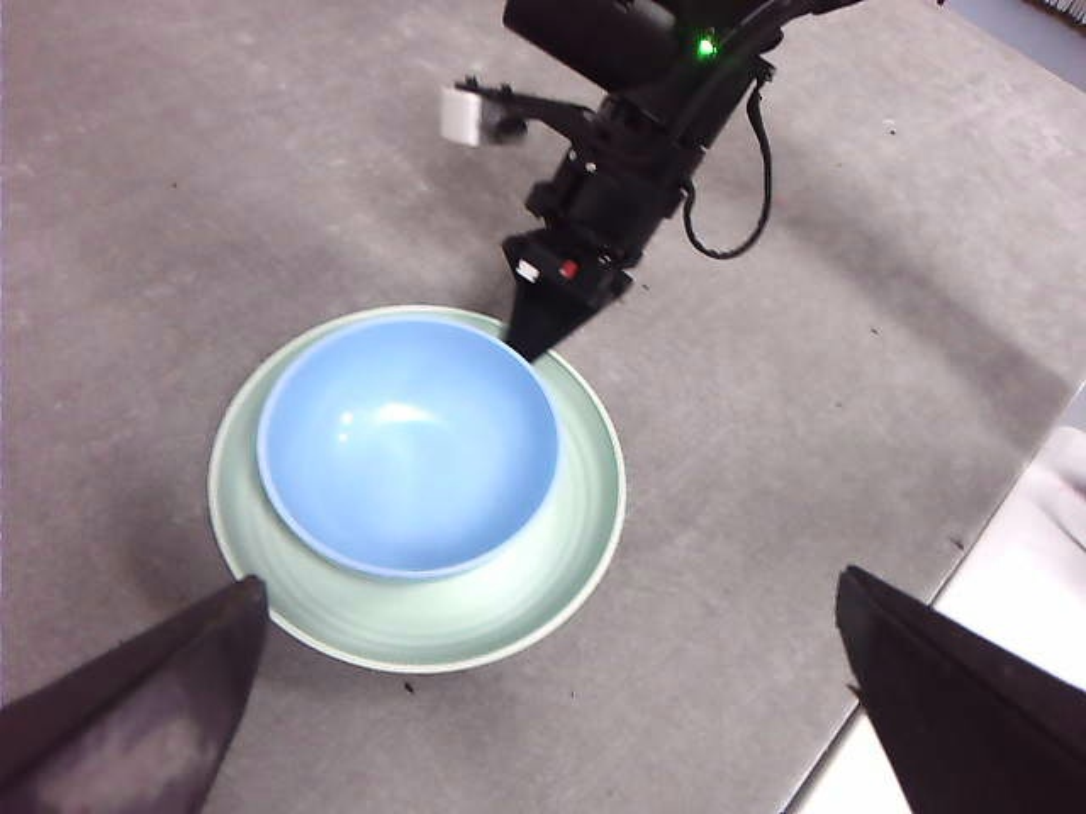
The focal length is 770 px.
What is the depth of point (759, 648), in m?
0.389
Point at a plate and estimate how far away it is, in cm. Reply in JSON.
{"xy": [586, 509], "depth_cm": 39.2}
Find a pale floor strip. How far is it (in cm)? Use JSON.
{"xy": [1035, 558], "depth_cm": 45.3}
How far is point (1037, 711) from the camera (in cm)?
7.9
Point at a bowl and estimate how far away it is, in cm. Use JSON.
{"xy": [408, 445], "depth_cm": 41.8}
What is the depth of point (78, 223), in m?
0.461
